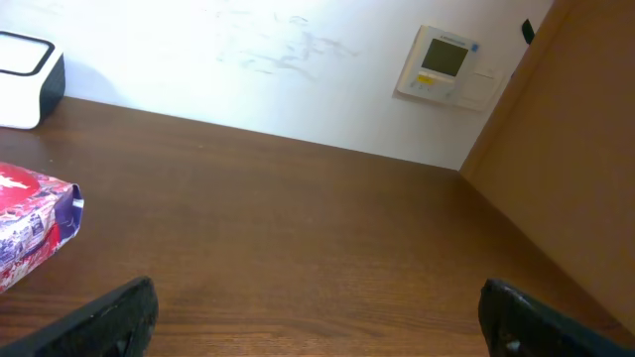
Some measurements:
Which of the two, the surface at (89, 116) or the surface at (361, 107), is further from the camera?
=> My answer is the surface at (361, 107).
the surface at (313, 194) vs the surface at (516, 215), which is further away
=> The surface at (516, 215), it's more distant.
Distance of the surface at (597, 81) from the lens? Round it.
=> Maybe 52 cm.
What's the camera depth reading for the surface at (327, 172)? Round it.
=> Roughly 56 cm from the viewpoint.
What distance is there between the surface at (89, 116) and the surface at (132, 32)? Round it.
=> Around 15 cm.
